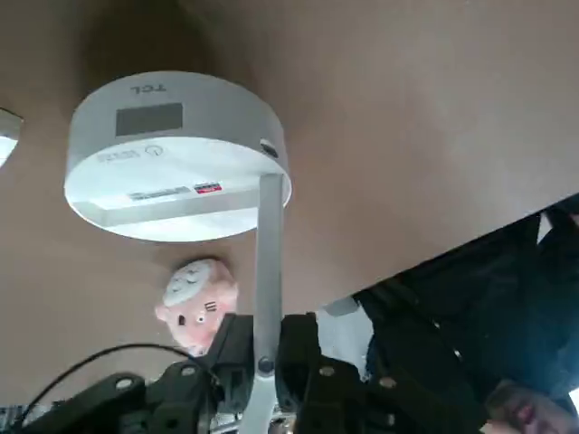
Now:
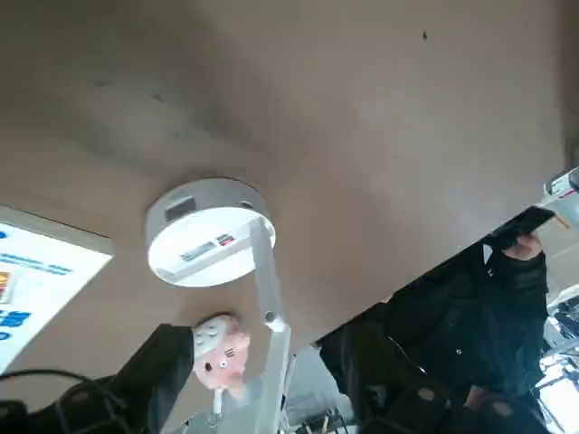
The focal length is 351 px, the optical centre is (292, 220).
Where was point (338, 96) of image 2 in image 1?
out of view
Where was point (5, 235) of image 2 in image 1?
out of view
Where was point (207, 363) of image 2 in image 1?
[181, 317]
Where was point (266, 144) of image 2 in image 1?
out of view
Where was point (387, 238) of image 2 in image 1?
[435, 184]
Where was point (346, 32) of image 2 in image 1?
out of view
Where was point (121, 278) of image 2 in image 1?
[59, 186]
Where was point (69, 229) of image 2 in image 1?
out of view
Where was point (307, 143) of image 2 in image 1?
out of view
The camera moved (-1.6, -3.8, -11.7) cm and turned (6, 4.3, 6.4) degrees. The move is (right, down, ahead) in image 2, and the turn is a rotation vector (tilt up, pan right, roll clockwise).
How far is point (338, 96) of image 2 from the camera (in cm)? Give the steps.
In image 1: out of view, so can't triangulate
Estimated depth: about 28.5 cm
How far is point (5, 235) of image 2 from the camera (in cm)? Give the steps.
In image 1: out of view, so can't triangulate
Estimated depth: about 25.8 cm
